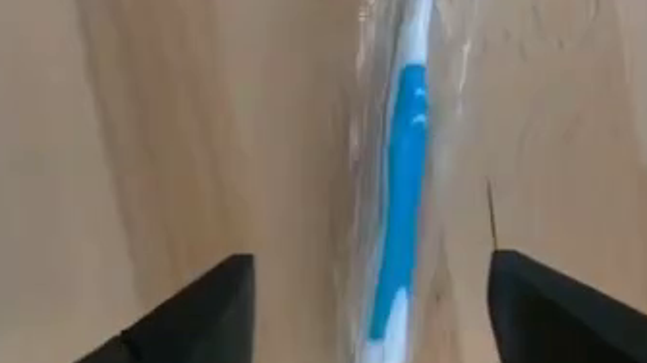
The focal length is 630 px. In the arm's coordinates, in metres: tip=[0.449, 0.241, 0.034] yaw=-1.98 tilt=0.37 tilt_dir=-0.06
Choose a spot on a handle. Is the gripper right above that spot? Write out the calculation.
Handle: pixel (408, 132)
Going straight down, the gripper lands at: (391, 256)
Error right in the image ~ 0.003 m
Error up in the image ~ 0.028 m
Image right, in the arm's axes = (cos(yaw), sin(yaw)) = (cos(-1.98), sin(-1.98)) = (-0.398, -0.917)
Image up, in the arm's axes = (-sin(yaw), cos(yaw)) = (0.917, -0.398)
Move = error right * image right + error up * image up = 0.003 * (-0.398, -0.917) + 0.028 * (0.917, -0.398) = (0.024, -0.014) m
Goal = tip + move = (0.449, 0.241) + (0.024, -0.014) = (0.473, 0.227) m
Distance to move = sqrt(0.024**2 + (-0.014)**2) = 0.028 m
Lined up (within 0.02 m)? 0.028 >= 0.02, so no
